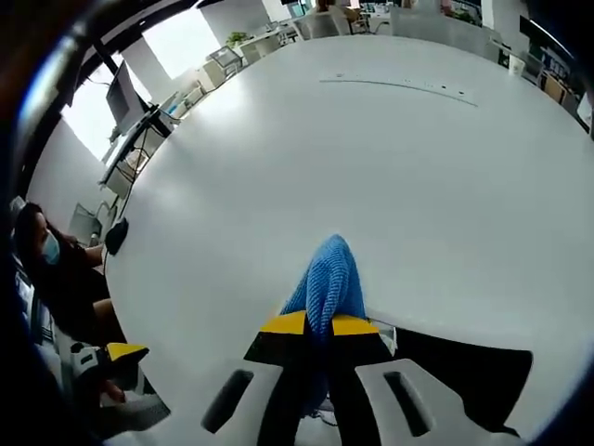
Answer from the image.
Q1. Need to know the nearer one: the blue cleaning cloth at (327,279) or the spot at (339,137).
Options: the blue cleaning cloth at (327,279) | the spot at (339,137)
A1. the blue cleaning cloth at (327,279)

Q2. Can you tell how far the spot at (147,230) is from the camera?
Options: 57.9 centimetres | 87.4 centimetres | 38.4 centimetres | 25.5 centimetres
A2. 25.5 centimetres

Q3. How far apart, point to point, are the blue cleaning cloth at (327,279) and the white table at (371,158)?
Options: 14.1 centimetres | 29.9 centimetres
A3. 14.1 centimetres

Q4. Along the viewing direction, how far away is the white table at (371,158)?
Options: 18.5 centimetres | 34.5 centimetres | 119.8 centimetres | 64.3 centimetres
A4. 18.5 centimetres

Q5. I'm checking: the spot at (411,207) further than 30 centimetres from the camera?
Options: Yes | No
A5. No

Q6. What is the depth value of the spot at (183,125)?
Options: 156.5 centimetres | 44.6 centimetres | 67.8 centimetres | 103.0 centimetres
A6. 44.6 centimetres

